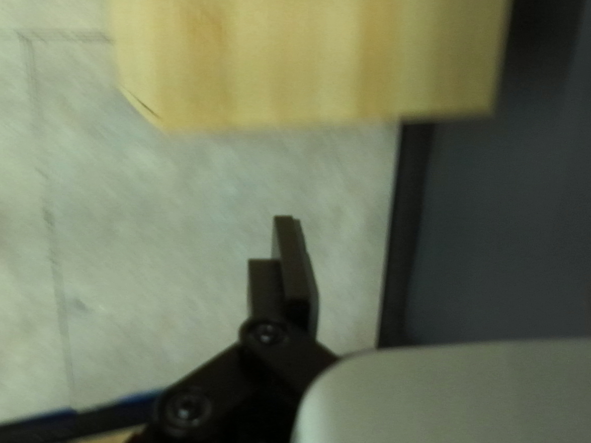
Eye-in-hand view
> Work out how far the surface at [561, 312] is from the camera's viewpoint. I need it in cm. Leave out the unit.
41.4
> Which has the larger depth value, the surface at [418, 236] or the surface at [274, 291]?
surface at [418, 236]
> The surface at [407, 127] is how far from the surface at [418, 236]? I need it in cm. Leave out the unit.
10.9
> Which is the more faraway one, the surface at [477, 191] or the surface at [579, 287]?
surface at [477, 191]
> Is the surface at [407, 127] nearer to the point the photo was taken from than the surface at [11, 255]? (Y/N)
N
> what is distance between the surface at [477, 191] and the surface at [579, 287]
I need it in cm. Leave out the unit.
11.1
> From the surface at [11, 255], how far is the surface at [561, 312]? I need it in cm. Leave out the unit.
40.7
